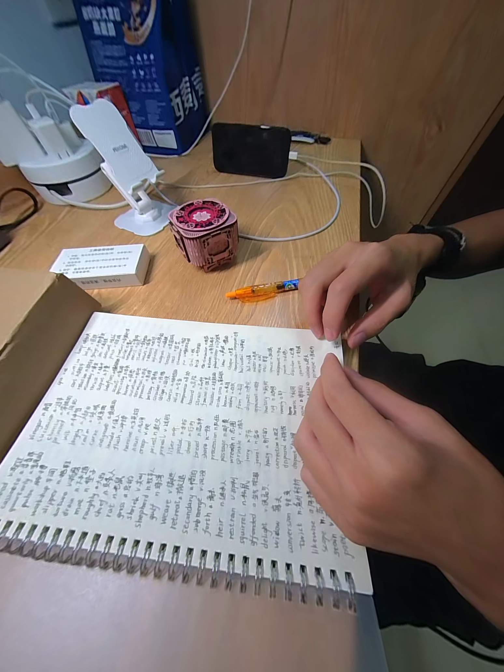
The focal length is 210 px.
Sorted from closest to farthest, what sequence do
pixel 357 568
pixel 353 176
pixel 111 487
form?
pixel 357 568 → pixel 111 487 → pixel 353 176

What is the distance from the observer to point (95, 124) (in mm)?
254

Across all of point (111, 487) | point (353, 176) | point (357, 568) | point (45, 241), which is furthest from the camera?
point (353, 176)

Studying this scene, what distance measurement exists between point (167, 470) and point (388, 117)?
739mm

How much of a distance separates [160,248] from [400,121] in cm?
58.8

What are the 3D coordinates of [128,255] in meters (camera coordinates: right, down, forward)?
(-0.154, -0.100, 0.265)

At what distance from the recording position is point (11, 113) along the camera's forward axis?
0.309 metres

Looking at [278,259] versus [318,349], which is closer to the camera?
[318,349]

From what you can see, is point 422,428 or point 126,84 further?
point 126,84

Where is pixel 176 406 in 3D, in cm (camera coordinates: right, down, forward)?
(-6.2, 5.8, 17.7)

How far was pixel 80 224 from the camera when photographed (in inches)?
13.47

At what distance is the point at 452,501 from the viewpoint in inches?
3.92

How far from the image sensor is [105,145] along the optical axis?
0.867 feet

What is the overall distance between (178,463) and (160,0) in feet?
2.396

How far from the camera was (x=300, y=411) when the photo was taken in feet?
0.569

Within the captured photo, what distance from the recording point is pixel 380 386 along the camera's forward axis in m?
0.158

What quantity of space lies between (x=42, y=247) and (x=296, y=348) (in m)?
0.395

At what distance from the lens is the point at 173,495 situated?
14.6 centimetres

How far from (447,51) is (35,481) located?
32.70 inches

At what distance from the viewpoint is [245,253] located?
296mm

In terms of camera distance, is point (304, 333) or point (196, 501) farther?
point (304, 333)

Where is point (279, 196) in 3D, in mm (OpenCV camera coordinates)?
(49, -245, 376)

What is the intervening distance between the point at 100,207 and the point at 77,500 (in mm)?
421
